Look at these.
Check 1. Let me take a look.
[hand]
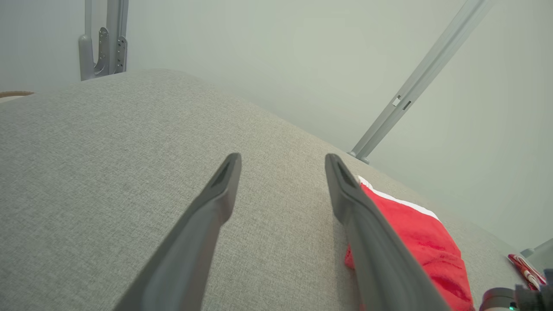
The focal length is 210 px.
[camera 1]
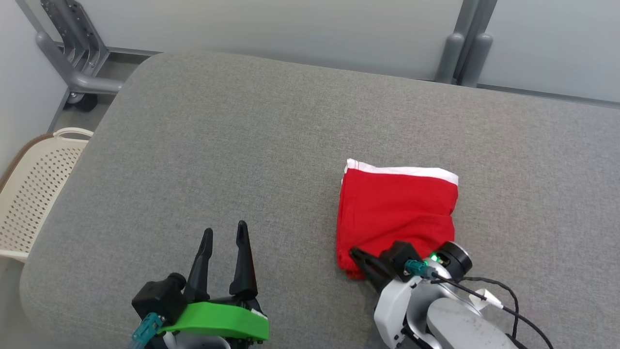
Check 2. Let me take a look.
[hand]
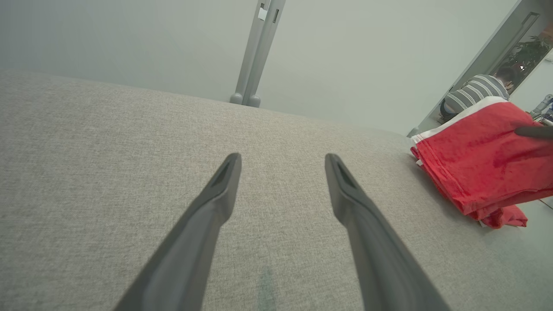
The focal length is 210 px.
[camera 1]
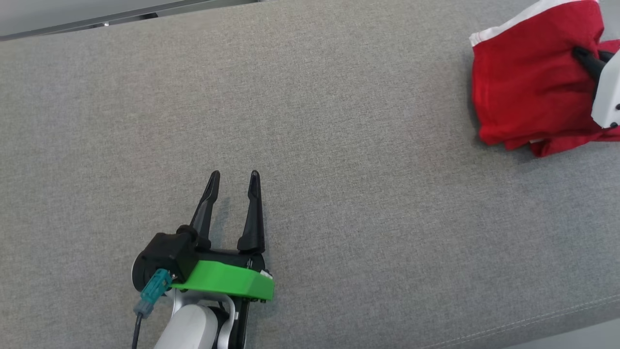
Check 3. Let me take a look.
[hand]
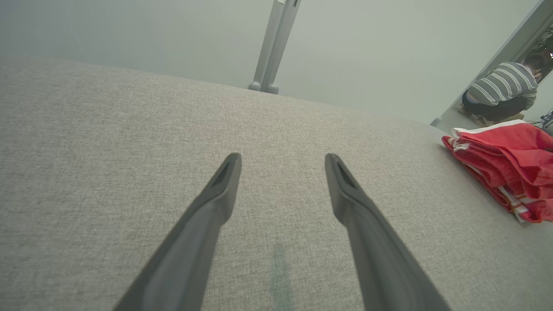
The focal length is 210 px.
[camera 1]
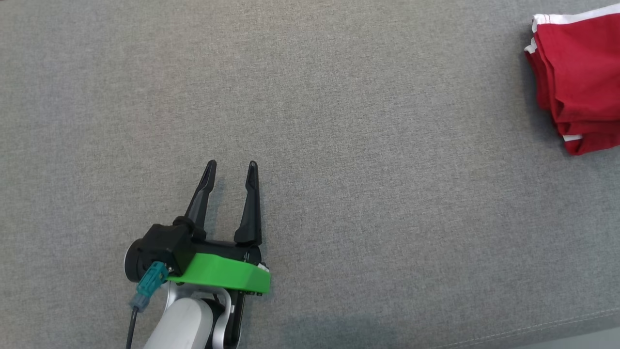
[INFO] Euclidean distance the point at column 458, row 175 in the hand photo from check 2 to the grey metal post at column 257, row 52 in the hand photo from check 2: 21.3 inches.
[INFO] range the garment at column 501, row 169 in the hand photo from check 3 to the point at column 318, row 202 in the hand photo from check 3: 11.6 inches.
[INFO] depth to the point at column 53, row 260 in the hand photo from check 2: 4.3 inches.
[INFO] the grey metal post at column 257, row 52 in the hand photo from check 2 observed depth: 23.6 inches.
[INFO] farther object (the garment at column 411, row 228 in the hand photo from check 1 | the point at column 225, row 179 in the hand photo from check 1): The garment at column 411, row 228 in the hand photo from check 1.
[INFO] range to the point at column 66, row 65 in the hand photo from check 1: 22.2 inches.
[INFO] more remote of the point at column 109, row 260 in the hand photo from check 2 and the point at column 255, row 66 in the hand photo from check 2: The point at column 255, row 66 in the hand photo from check 2.
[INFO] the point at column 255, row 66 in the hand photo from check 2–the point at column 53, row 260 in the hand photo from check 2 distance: 23.7 inches.
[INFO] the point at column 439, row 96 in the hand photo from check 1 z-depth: 25.9 inches.
